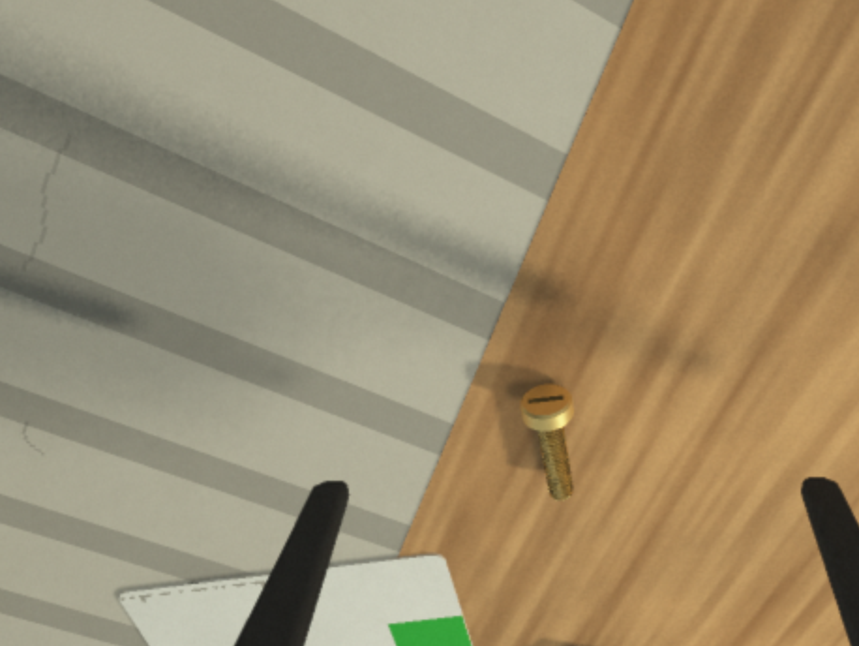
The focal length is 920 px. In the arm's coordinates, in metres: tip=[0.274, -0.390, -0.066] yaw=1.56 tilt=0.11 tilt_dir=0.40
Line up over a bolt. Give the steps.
Bolt: at (550, 419)
Spot straight below the gripper: (566, 375)
Error right in the picture ≈ -0.004 m
Error up in the picture ≈ -0.002 m
Picture right, in the arm's axes = (cos(yaw), sin(yaw)) = (cos(1.56), sin(1.56)) = (0.011, 1.000)
Picture up, in the arm's axes = (-sin(yaw), cos(yaw)) = (-1.000, 0.011)
Move = error right · picture right + error up · picture up = -0.004 · (0.011, 1.000) + (-0.002) · (-1.000, 0.011) = (0.002, -0.004) m
Target = tip + move = (0.274, -0.390) + (0.002, -0.004) = (0.276, -0.394) m
Distance to move = √(0.002² + (-0.004)²) = 0.004 m
Lined up already (within 0.02 m)? 0.004 < 0.02, so yes
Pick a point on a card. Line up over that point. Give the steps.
Card: at (349, 635)
Spot straight below the gripper: (566, 375)
Error right in the picture ≈ -0.060 m
Error up in the picture ≈ -0.089 m
Picture right, in the arm's axes = (cos(yaw), sin(yaw)) = (cos(1.56), sin(1.56)) = (0.011, 1.000)
Picture up, in the arm's axes = (-sin(yaw), cos(yaw)) = (-1.000, 0.011)
Move = error right · picture right + error up · picture up = -0.060 · (0.011, 1.000) + (-0.089) · (-1.000, 0.011) = (0.088, -0.061) m
Target = tip + move = (0.274, -0.390) + (0.088, -0.061) = (0.362, -0.451) m
Distance to move = √(0.088² + (-0.061)²) = 0.107 m
Lined up already (within 0.02 m)? 0.107 ≥ 0.02, so no
